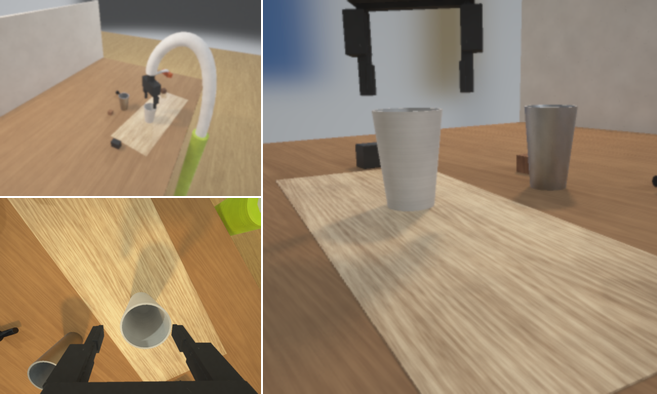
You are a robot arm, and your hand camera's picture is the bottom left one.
the depth at the cup located at column 144, row 322?
(A) 7.2 inches
(B) 10.7 inches
(B) 10.7 inches
the depth at the bolt located at column 8, row 333?
(A) 8.0 inches
(B) 18.4 inches
(C) 12.1 inches
(C) 12.1 inches
the depth at the point at column 109, row 333?
(A) 12.9 inches
(B) 25.8 inches
(C) 6.5 inches
(A) 12.9 inches
the depth at the point at column 235, row 285?
(A) 11.5 inches
(B) 16.9 inches
(A) 11.5 inches
the depth at the point at column 197, row 243?
(A) 22.8 inches
(B) 49.3 inches
(C) 4.9 inches
(D) 10.6 inches
(D) 10.6 inches
the depth at the point at column 16, row 288?
(A) 6.8 inches
(B) 3.9 inches
(C) 11.8 inches
(D) 2.3 inches
(C) 11.8 inches
What distance separates the cup located at column 144, row 322 from the bolt located at column 8, row 333?
(A) 24.9 inches
(B) 13.0 inches
(B) 13.0 inches
